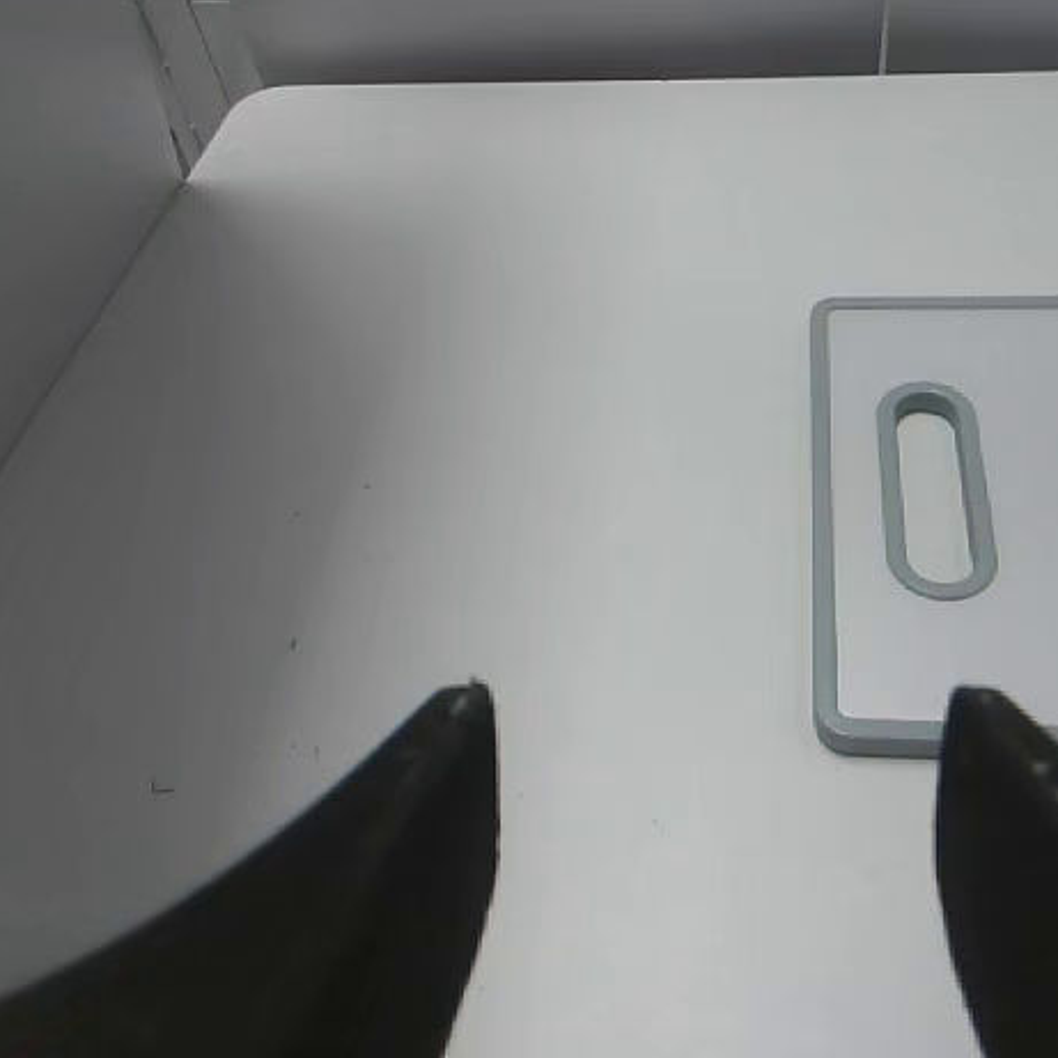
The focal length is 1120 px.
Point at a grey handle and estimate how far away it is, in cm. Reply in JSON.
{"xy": [926, 398], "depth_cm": 48.0}
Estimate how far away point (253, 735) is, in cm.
40.0
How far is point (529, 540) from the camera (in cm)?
44.9
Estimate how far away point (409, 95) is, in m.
0.69
